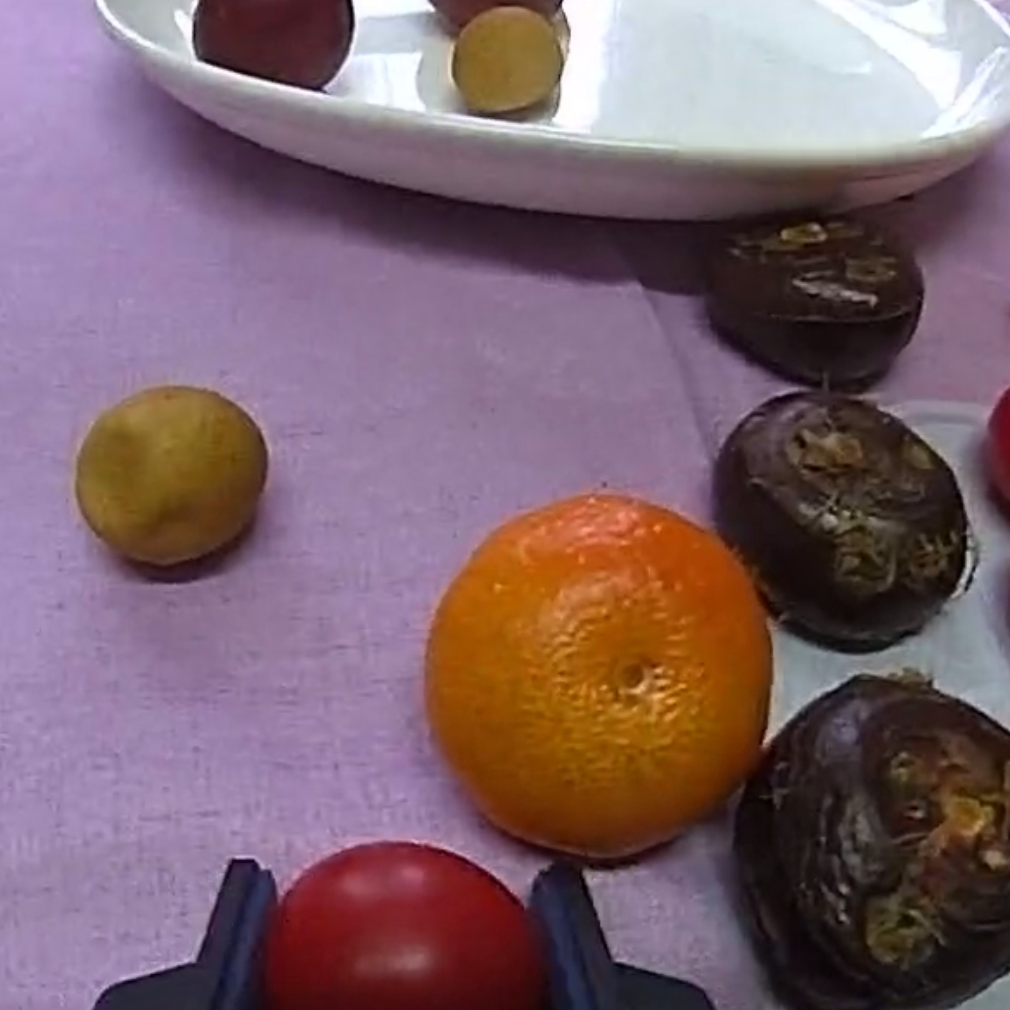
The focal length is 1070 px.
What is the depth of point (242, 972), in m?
0.099
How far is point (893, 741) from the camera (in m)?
0.118
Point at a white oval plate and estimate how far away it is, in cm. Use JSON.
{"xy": [763, 52], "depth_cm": 26.3}
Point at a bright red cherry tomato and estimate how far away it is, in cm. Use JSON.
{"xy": [398, 965], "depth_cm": 10.1}
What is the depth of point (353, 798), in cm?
13.8
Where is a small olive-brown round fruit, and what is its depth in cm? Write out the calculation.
Pixel: (177, 459)
Edge pixels: (75, 476), (265, 476)
Apparent size = 265 − 75 = 190 px
Real size ≈ 2.8 cm
Distance = focal length × real size ÷ apparent size = 1070 × 2.8 ÷ 190 = 15.8 cm
